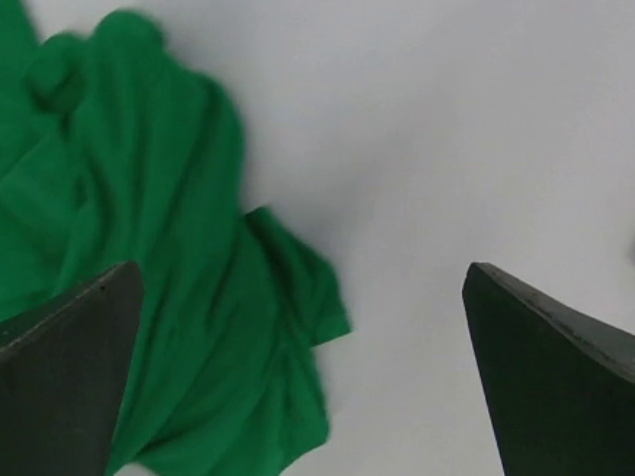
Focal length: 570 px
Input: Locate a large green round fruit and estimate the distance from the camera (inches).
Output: There isn't a large green round fruit in this view.
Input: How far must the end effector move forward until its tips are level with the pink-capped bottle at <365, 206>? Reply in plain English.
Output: This photo doesn't show any pink-capped bottle.
